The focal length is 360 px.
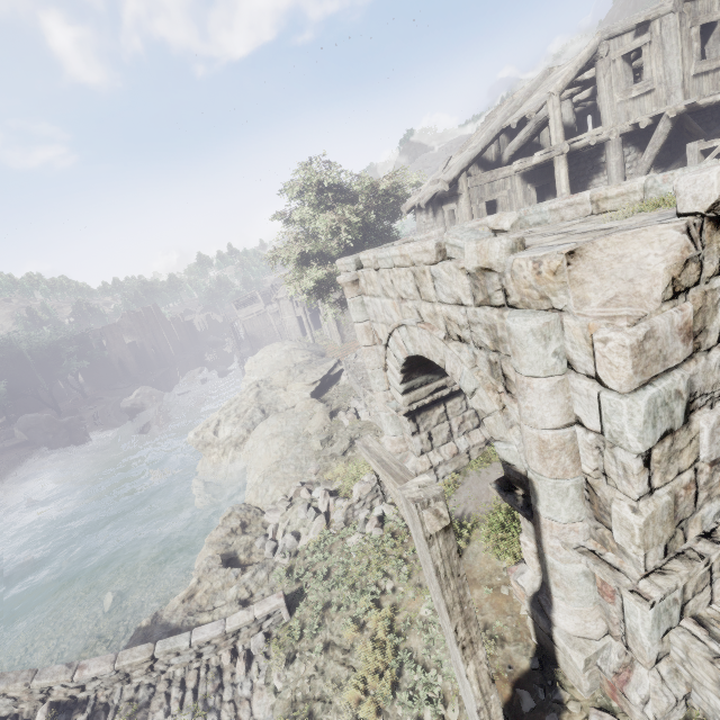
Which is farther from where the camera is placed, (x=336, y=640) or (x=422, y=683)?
(x=336, y=640)

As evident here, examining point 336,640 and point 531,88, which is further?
point 531,88

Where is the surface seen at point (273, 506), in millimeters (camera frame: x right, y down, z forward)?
(-3106, 5298, 12992)

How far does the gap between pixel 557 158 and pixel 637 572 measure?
1378 centimetres

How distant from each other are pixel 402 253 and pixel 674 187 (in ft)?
11.5

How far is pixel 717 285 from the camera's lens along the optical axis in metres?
3.24

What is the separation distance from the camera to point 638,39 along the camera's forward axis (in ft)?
36.9

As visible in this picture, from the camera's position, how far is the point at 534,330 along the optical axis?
3572 mm

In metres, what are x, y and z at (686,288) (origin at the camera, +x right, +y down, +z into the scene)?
(2.82, -0.62, 3.11)

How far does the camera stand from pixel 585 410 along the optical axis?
12.0ft

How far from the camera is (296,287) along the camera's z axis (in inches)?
821

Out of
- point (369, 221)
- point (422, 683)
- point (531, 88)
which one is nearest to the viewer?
point (422, 683)

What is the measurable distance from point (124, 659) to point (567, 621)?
8667 millimetres

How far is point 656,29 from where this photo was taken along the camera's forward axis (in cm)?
1082

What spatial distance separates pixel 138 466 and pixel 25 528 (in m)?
6.94

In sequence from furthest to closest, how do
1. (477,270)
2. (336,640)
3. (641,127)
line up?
(641,127), (336,640), (477,270)

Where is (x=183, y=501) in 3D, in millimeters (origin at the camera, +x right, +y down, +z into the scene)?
(-9797, 7856, 20031)

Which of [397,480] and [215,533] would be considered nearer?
[397,480]

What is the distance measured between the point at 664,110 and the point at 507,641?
50.0ft

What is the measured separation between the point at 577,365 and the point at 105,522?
25.1m

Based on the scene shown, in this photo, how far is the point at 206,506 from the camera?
722 inches

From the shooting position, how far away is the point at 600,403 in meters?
3.42

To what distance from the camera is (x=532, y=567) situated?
5691 millimetres
